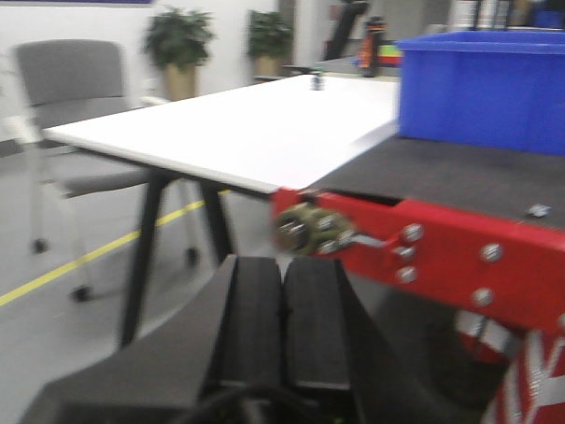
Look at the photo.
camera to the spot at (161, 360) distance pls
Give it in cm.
That's 7.6 cm.
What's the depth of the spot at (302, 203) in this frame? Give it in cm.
Its depth is about 61.7 cm.
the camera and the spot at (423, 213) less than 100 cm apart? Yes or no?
Yes
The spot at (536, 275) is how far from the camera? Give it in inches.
Somewhere near 19.5 in.
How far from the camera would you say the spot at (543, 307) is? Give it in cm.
Close to 50.0 cm.
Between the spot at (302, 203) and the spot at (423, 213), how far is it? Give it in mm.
They're about 156 mm apart.
